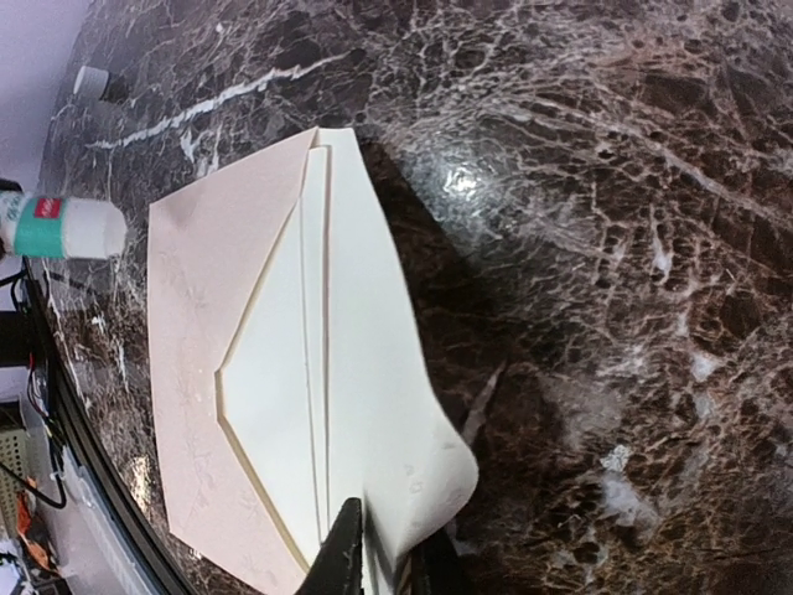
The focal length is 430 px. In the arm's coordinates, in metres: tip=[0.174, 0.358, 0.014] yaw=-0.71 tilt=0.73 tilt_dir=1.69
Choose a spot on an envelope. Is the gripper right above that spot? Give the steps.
Envelope: pixel (295, 403)
Spot straight below the gripper: (386, 513)
Offset right in the picture ≈ -0.034 m
Offset up in the picture ≈ 0.022 m
Picture right, in the arm's axes = (cos(yaw), sin(yaw)) = (cos(-0.71), sin(-0.71)) = (0.758, -0.652)
Picture up, in the arm's axes = (-sin(yaw), cos(yaw)) = (0.652, 0.758)
Move = offset right * picture right + offset up * picture up = -0.034 * (0.758, -0.652) + 0.022 * (0.652, 0.758) = (-0.011, 0.039) m
New position = tip + move = (0.174, 0.358) + (-0.011, 0.039) = (0.163, 0.397) m
Length of the move = sqrt((-0.011)^2 + 0.039^2) = 0.041 m
Lined up (within 0.02 m)? 0.041 >= 0.02, so no
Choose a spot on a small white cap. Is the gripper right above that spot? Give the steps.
Small white cap: pixel (92, 81)
Spot straight below the gripper: (386, 513)
Offset right in the picture ≈ -0.259 m
Offset up in the picture ≈ 0.220 m
Picture right, in the arm's axes = (cos(yaw), sin(yaw)) = (cos(-0.71), sin(-0.71)) = (0.758, -0.652)
Picture up, in the arm's axes = (-sin(yaw), cos(yaw)) = (0.652, 0.758)
Move = offset right * picture right + offset up * picture up = -0.259 * (0.758, -0.652) + 0.220 * (0.652, 0.758) = (-0.053, 0.336) m
New position = tip + move = (0.174, 0.358) + (-0.053, 0.336) = (0.121, 0.694) m
Length of the move = sqrt((-0.053)^2 + 0.336^2) = 0.340 m
Lined up (within 0.02 m)? 0.340 >= 0.02, so no
